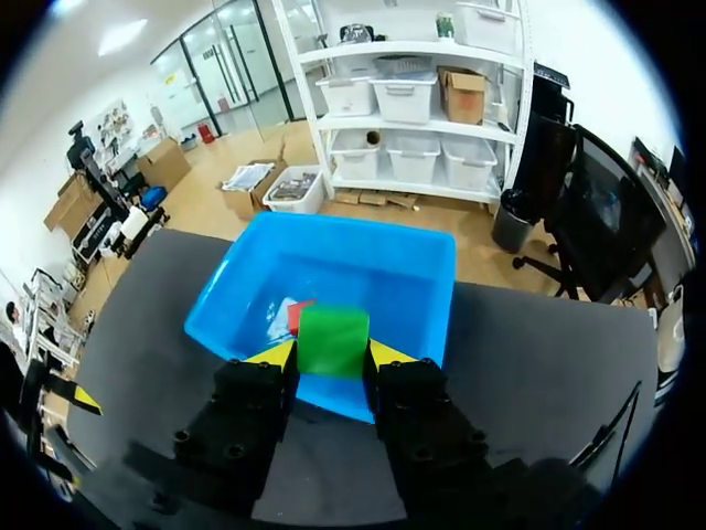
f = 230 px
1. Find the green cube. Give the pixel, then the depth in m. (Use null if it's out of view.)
(333, 341), 0.10 metres
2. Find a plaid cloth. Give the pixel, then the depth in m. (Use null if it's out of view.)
null
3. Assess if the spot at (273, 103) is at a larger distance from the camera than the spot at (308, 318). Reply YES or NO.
YES
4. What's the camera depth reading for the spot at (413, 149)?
The camera is 1.12 metres from the spot at (413, 149).
